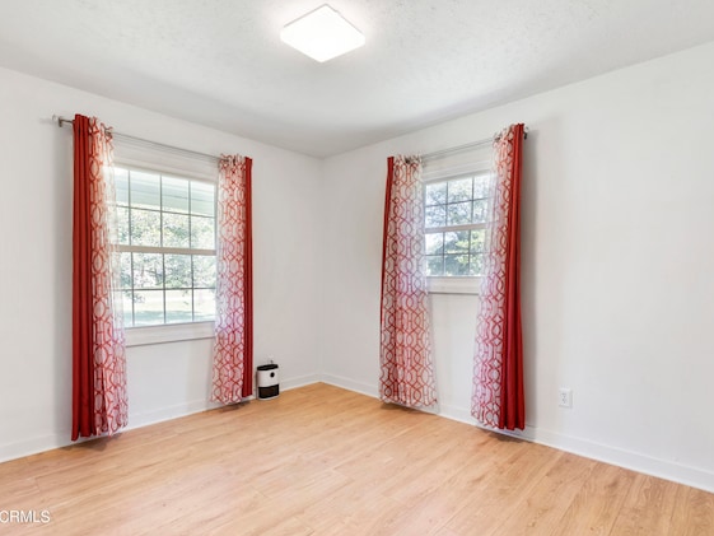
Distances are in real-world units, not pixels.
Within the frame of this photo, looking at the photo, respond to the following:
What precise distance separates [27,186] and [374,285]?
285 cm

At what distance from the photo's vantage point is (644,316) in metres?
2.45

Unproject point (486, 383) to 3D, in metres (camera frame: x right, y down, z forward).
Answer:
(0.96, 0.86, 2.93)

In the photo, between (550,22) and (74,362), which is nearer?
(550,22)

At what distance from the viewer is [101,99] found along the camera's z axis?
9.25 feet

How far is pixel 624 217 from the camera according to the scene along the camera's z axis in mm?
2522

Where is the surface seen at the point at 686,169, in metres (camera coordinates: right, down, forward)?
(1.91, -0.57, 2.32)

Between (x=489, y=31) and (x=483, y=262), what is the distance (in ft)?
5.04

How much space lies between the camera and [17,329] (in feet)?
8.06

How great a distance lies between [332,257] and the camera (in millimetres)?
4338

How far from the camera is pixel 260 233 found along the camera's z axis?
386 cm

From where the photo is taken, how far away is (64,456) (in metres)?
2.47

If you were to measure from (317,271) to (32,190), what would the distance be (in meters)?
2.62

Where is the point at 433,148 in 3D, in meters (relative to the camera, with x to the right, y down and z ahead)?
(0.67, -1.06, 3.47)

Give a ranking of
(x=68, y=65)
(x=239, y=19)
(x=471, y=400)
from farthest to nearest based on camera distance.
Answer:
1. (x=471, y=400)
2. (x=68, y=65)
3. (x=239, y=19)

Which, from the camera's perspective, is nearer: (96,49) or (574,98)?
(96,49)

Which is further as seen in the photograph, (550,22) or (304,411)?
(304,411)

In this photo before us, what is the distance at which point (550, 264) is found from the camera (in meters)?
2.80

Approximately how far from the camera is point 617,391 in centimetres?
253

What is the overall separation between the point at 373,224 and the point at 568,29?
223 cm

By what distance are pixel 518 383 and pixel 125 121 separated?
3513 millimetres

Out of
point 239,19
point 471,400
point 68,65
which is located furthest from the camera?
point 471,400

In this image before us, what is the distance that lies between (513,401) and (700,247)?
1.45m
